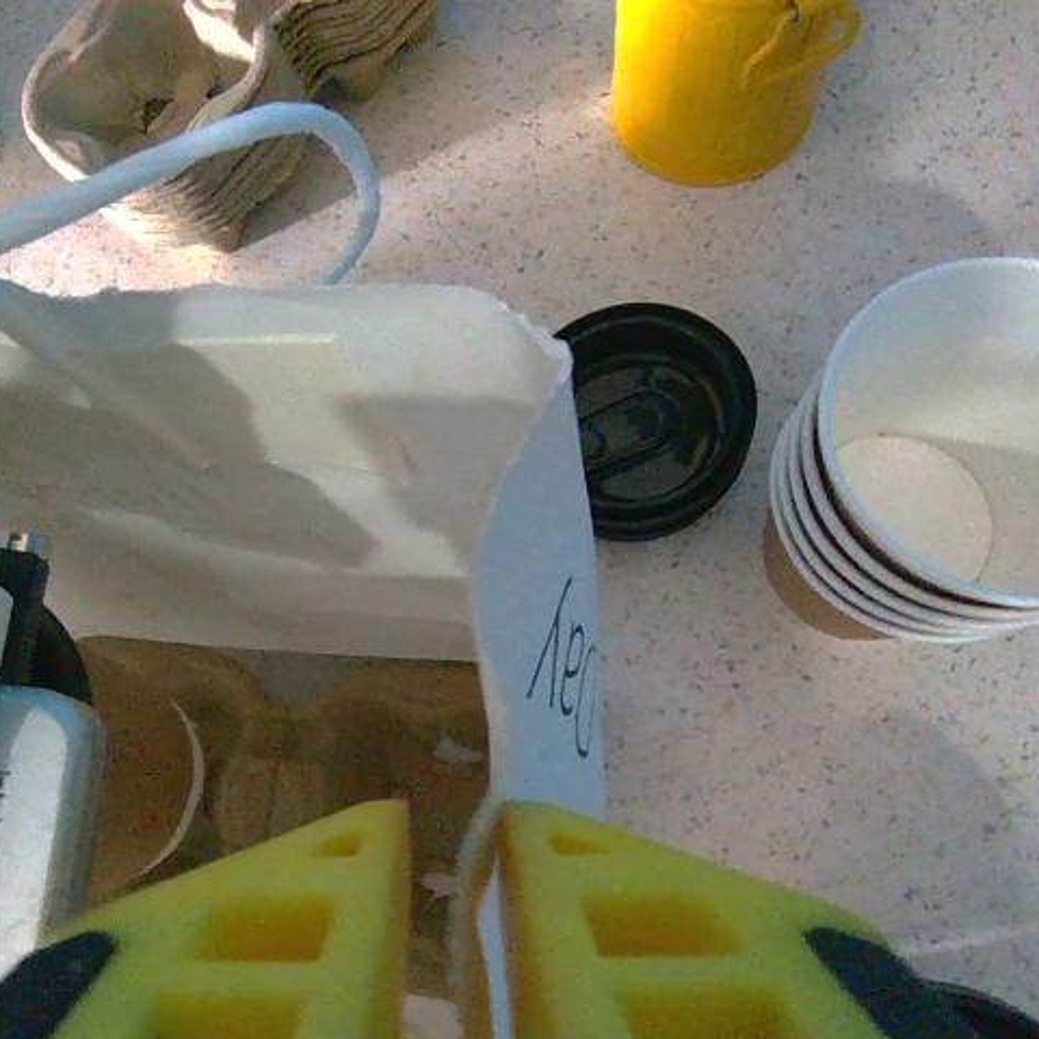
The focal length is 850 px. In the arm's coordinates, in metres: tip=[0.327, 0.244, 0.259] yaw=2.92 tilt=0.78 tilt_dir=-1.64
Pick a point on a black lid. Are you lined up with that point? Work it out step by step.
Black lid: pixel (661, 379)
Spot straight below the gripper: (550, 809)
Gap right in the picture ≈ 0.053 m
Gap up in the picture ≈ 0.163 m
Picture right, in the arm's axes = (cos(yaw), sin(yaw)) = (cos(2.92), sin(2.92)) = (-0.976, 0.220)
Picture up, in the arm's axes = (-sin(yaw), cos(yaw)) = (-0.220, -0.976)
Move = gap right · picture right + gap up · picture up = 0.053 · (-0.976, 0.220) + 0.163 · (-0.220, -0.976) = (-0.088, -0.147) m
Target = tip + move = (0.327, 0.244) + (-0.088, -0.147) = (0.239, 0.097) m
Length of the move = √((-0.088)² + (-0.147)²) = 0.171 m
Lined up (within 0.02 m)? 0.171 ≥ 0.02, so no
